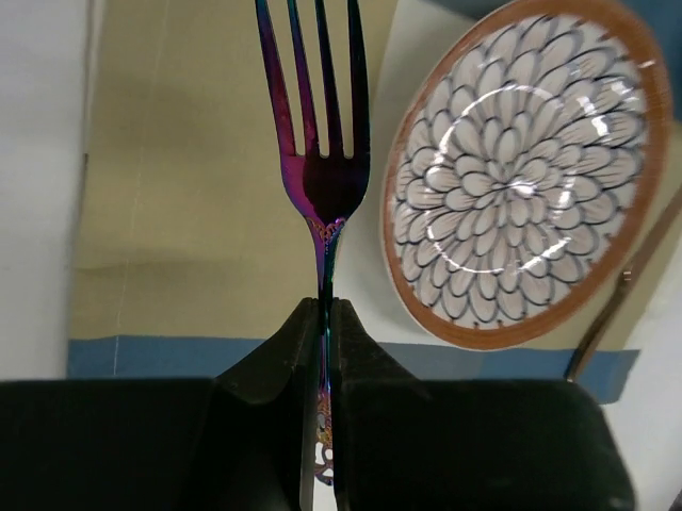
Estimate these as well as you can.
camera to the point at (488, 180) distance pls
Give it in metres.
0.255
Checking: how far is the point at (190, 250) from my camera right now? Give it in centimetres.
20.9
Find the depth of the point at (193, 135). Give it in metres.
0.191
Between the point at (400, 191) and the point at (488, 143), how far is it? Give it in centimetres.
6.8
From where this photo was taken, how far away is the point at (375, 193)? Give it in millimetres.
236
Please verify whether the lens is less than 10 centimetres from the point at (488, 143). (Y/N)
N.
